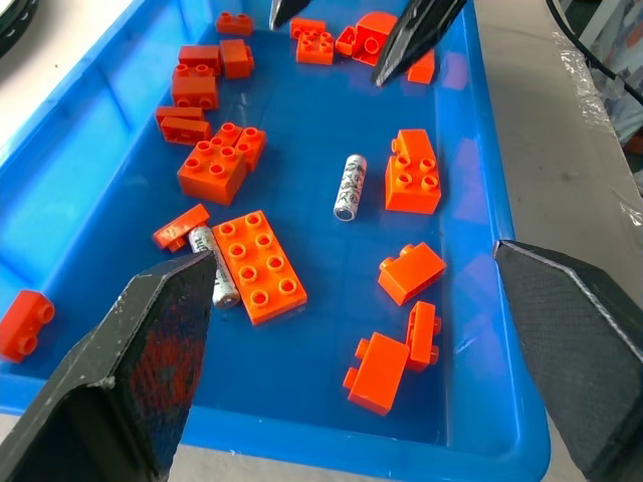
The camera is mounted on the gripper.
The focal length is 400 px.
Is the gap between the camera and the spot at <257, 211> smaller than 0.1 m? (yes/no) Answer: no
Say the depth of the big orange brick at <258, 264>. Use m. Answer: About 0.206 m from the camera.
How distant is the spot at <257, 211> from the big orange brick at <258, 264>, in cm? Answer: It's about 3.5 cm.
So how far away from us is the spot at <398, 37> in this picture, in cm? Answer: I'd say 19.1 cm.
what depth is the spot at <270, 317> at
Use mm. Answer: Maybe 199 mm.
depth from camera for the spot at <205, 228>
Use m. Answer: Around 0.215 m.
